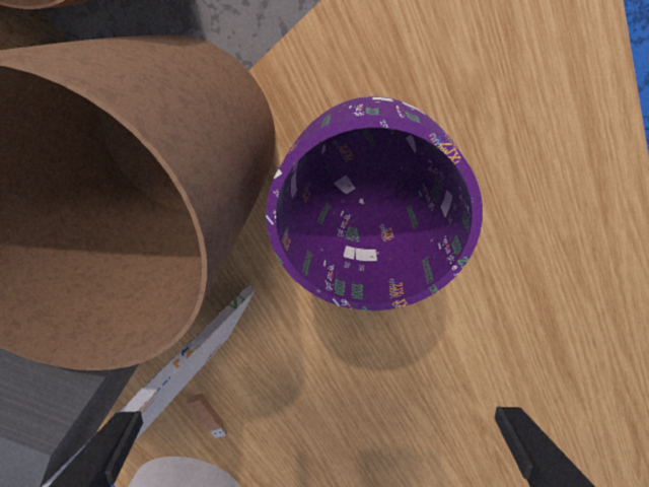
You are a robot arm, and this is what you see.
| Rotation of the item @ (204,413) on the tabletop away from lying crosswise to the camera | 67 deg |
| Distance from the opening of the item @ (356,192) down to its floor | 4 in |
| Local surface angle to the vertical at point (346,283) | 1 deg |
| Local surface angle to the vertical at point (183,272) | 1 deg |
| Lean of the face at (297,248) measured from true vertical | 1 deg |
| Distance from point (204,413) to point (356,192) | 10 in |
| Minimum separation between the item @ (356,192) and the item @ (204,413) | 9 in |
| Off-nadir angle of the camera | 29 deg |
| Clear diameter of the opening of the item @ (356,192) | 3 in |
